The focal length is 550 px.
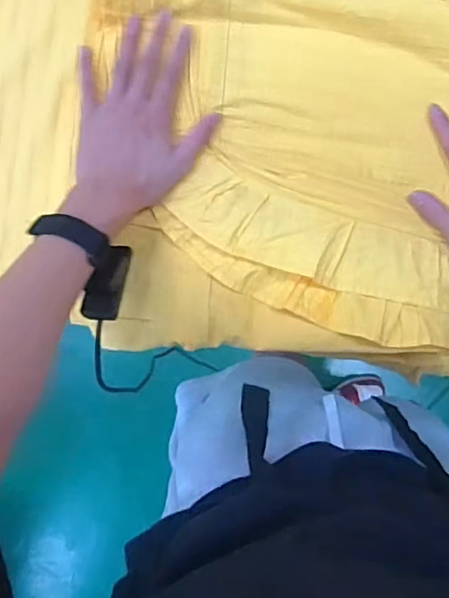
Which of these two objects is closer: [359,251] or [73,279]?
[73,279]

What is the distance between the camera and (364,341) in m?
0.493

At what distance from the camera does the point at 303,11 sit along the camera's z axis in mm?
478

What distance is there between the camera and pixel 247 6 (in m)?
0.481

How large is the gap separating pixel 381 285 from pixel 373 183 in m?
0.101

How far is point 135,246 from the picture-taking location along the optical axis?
53.1 cm

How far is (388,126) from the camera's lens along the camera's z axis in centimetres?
51.2

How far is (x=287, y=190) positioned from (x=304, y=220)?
0.033m

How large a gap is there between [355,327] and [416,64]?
9.97 inches

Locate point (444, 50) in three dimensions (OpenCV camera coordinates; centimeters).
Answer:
(20.3, -23.0, 48.2)

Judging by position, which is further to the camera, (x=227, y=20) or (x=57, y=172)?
(x=57, y=172)

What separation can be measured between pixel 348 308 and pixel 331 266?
42 millimetres

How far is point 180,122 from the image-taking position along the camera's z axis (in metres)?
0.523

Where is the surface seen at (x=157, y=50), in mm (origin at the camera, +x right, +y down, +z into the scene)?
(-64, -239, 505)

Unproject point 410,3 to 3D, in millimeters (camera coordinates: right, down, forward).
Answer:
(165, -263, 460)

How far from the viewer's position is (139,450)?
2.365 feet

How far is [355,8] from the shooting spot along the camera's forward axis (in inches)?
18.49

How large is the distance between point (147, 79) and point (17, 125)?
0.473 ft

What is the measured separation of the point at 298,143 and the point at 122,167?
0.551 feet

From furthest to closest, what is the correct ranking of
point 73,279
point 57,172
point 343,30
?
1. point 57,172
2. point 343,30
3. point 73,279

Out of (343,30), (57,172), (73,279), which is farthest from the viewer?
(57,172)

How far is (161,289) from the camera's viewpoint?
0.526m
